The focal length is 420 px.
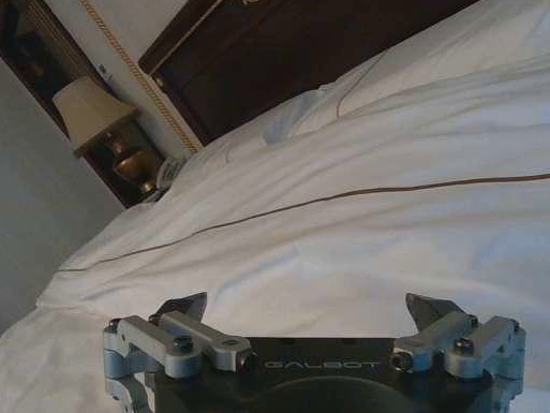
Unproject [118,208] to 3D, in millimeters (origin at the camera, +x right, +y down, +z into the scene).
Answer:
(-1316, 19, 3558)

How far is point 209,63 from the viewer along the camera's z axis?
5.867ft

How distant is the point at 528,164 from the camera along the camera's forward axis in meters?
0.317

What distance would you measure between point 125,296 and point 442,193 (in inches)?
22.47

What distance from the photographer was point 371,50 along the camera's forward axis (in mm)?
1278

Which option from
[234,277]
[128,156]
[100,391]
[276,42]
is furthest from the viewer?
[128,156]

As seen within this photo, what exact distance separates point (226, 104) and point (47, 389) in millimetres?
1439

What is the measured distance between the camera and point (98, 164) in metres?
3.397

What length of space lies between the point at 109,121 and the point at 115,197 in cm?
144.7

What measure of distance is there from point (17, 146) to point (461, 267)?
357.7 centimetres

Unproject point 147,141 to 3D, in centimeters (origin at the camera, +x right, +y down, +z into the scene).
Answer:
(-76.7, -39.4, 254.0)

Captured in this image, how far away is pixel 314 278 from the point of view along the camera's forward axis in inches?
15.09

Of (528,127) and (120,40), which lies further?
(120,40)

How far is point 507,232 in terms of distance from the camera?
0.283 metres

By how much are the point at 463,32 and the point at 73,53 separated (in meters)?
2.319

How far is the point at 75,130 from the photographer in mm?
2223

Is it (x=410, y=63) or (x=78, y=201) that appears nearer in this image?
(x=410, y=63)

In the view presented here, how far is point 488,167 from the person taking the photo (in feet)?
1.100

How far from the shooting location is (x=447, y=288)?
0.297 metres

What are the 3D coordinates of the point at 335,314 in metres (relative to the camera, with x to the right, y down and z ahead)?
(0.048, 0.087, 0.337)

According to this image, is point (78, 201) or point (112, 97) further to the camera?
point (78, 201)

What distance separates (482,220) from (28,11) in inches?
116.85

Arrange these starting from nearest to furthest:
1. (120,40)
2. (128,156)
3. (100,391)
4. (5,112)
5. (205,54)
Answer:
(100,391) < (205,54) < (120,40) < (128,156) < (5,112)
